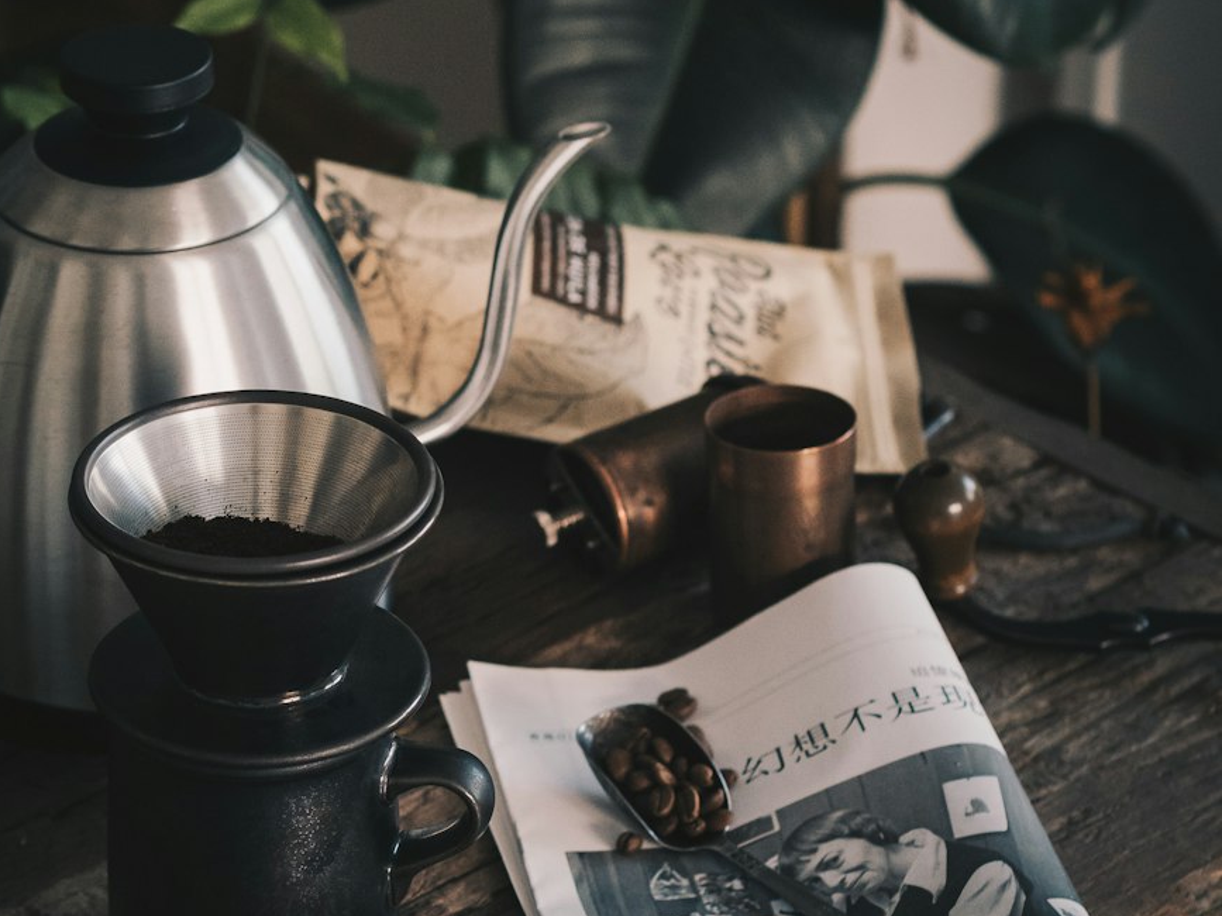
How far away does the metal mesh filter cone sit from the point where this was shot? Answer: Approximately 938 mm.
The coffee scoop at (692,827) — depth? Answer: The coffee scoop at (692,827) sits about 1022 mm away.
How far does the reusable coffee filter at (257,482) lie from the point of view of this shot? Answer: The camera is 937 mm from the reusable coffee filter at (257,482).
